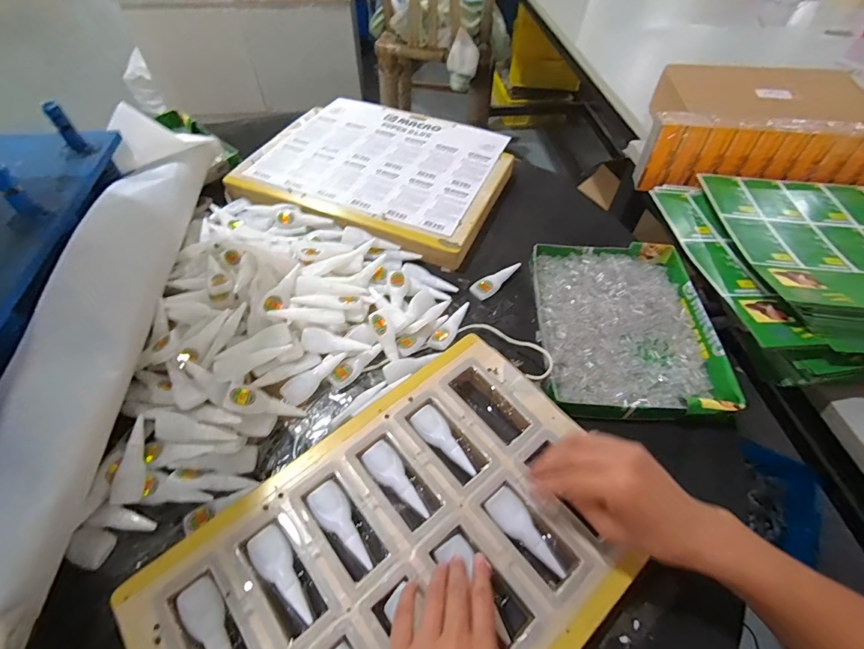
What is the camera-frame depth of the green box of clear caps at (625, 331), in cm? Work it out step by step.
Edges: (535, 247), (745, 406)
Actual span across the line of sight ~ 34.4 cm
Span in the image = sqrt((745 - 535)**2 + (406 - 247)**2) = 263 px
Focal length ~ 420 px
Depth = focal length * actual span / span in the image = 420 * 34.4 / 263 = 54.9 cm
